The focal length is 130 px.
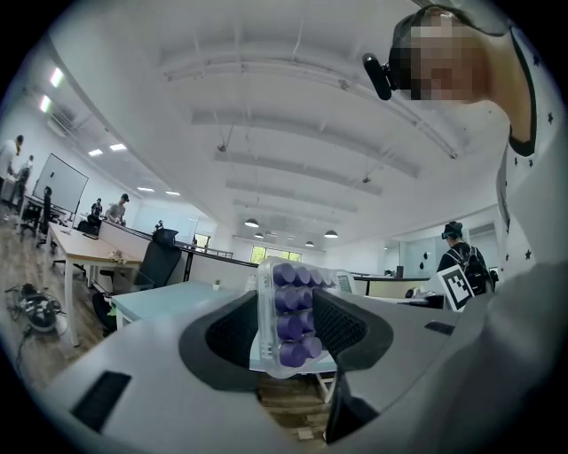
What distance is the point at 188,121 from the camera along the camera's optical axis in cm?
203.4

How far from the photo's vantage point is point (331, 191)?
426.2 centimetres

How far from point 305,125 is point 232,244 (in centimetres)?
536.4

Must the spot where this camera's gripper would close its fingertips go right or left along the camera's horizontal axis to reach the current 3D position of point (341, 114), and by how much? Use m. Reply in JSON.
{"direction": "right", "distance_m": 1.009}

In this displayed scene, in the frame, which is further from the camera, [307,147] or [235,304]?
[307,147]

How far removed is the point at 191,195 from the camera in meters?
3.015

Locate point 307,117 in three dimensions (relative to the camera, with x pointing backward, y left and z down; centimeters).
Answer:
(-208.2, -43.9, -197.9)

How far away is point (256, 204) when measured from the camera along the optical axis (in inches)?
218.55

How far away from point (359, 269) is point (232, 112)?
19.134 ft

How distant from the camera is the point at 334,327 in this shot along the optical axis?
0.068 meters

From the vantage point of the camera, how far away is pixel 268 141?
111.33 inches

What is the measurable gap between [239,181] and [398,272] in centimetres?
560.4

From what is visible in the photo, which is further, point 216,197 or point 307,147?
point 216,197

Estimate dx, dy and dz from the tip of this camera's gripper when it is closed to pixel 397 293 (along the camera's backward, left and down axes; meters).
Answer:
(-1.085, -1.325, 0.761)

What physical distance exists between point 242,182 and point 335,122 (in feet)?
11.402

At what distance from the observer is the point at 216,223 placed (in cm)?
517.9

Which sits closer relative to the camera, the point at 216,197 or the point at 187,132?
the point at 187,132

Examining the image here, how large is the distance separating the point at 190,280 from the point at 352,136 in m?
3.438

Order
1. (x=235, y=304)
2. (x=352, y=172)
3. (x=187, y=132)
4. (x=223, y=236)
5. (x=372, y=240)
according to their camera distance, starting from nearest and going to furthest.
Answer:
(x=235, y=304) → (x=187, y=132) → (x=352, y=172) → (x=372, y=240) → (x=223, y=236)

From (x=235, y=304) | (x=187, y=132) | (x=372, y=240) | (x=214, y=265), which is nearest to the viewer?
(x=235, y=304)

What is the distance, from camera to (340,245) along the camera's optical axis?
568.4cm

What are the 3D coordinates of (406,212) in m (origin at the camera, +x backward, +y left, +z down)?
(-3.007, -3.485, -0.331)

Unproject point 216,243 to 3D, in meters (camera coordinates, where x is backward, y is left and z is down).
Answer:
(-5.219, 2.777, 0.809)

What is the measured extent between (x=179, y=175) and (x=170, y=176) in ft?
0.872

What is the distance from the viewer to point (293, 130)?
7.490ft

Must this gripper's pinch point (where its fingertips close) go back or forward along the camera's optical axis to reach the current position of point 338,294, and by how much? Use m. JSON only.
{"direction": "back", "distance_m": 0.031}

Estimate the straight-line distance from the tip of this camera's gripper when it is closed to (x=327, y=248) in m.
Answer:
6.413
